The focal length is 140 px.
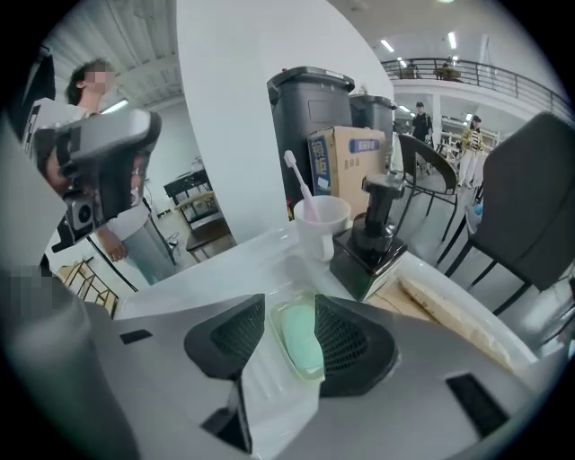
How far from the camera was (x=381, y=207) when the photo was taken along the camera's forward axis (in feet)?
0.345

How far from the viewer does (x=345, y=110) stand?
2.070 feet

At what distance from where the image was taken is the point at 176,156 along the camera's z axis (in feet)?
6.920

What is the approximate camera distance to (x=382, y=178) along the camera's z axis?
0.101m

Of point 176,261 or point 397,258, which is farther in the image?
point 176,261

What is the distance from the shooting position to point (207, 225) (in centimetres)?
116.5

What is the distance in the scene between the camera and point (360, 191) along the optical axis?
69.6 cm

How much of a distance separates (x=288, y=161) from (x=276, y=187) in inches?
10.59

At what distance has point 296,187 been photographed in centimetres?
73.1

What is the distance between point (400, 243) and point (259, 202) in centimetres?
41.4

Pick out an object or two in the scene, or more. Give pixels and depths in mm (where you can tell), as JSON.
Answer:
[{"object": "dish", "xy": [278, 334]}, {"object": "soap", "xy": [304, 341], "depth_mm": 135}]

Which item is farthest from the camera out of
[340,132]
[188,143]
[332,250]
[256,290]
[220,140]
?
[188,143]

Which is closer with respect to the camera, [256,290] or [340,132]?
[256,290]

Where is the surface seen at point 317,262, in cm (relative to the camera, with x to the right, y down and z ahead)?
(4.4, 4.8, 19.7)

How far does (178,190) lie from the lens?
1.177 m

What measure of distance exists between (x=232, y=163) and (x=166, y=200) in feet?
11.152

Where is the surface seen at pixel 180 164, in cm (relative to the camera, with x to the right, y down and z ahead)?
(-222.8, -135.1, 222.1)

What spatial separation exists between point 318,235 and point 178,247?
2.325m
